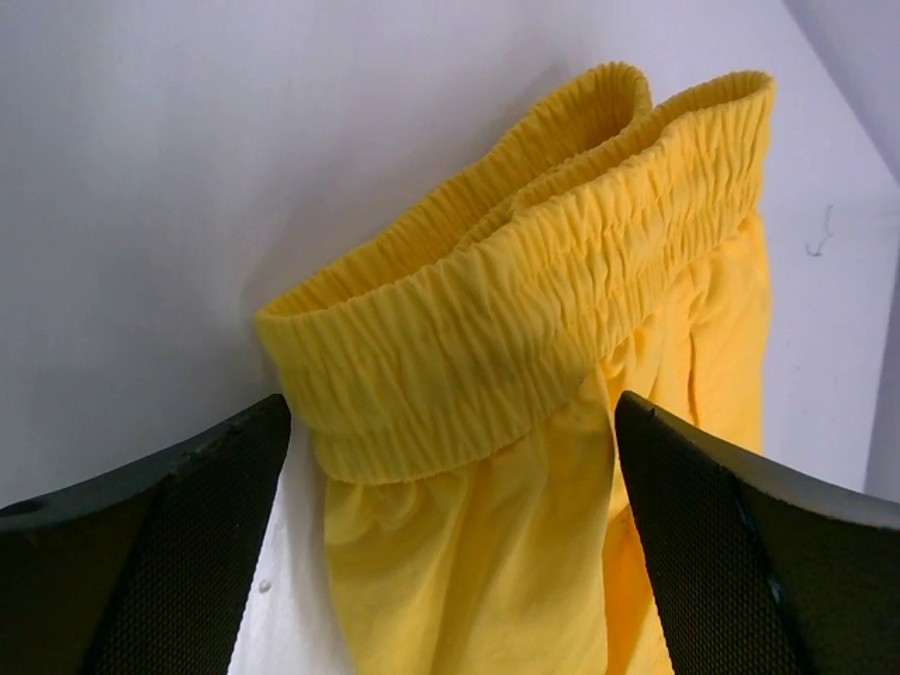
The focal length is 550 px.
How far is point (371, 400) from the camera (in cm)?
12.8
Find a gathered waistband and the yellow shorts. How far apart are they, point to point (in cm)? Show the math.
Gathered waistband: at (447, 333), depth ≈ 12.6 cm
Yellow shorts: at (457, 359), depth ≈ 12.7 cm
Difference across the image ≈ 0.6 cm
Depth difference = 12.7 − 12.6 = 0.1 cm
Straight-line distance = √(difference across the image² + depth difference²) = √(0.6² + 0.1²) = 0.6 cm
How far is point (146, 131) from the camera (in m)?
0.13
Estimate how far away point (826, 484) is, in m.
0.09
